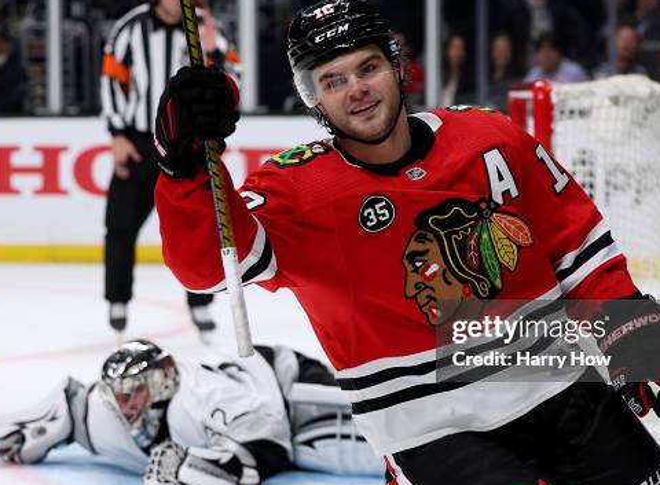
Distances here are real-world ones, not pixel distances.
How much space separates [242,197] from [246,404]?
245 cm

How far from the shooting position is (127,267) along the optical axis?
931 centimetres

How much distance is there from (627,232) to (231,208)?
3.39 meters

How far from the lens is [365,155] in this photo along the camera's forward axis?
3.45 meters

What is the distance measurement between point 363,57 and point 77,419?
2.89 metres

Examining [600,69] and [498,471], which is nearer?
[498,471]

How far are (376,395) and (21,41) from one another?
11110mm

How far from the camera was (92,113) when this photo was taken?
42.5ft

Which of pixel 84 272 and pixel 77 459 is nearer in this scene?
pixel 77 459

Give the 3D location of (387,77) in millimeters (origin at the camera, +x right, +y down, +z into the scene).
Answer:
(74, -213, 3447)

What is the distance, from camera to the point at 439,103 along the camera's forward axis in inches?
534

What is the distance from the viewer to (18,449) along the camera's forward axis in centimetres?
631

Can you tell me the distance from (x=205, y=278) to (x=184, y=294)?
7664mm

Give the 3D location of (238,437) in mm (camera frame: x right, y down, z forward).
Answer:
(-198, 422, 5763)

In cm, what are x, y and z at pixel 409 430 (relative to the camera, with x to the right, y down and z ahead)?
(10, 24, 336)

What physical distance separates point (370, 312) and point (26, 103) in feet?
35.4

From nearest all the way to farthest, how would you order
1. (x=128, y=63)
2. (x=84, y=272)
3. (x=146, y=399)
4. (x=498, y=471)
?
1. (x=498, y=471)
2. (x=146, y=399)
3. (x=128, y=63)
4. (x=84, y=272)

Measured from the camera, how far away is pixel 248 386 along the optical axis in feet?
19.1

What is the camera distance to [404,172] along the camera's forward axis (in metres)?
3.41

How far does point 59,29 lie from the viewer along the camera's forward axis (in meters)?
13.8

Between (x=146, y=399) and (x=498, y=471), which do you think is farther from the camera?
(x=146, y=399)

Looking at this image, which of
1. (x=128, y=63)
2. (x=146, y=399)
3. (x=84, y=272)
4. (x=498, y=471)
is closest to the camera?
(x=498, y=471)

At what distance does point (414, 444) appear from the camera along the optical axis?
3348 millimetres
